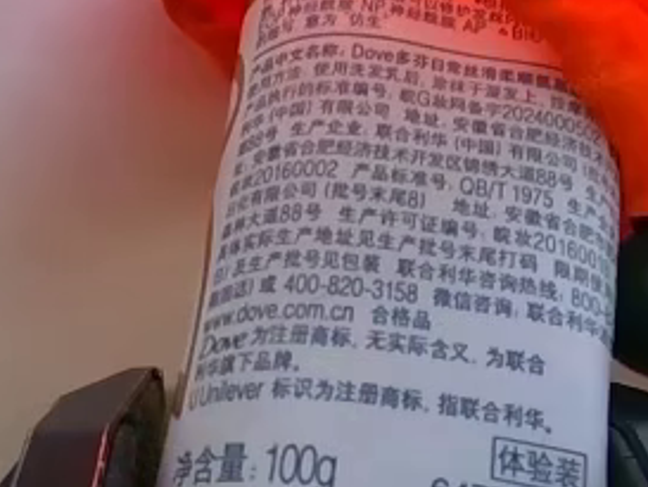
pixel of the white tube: [390, 412]
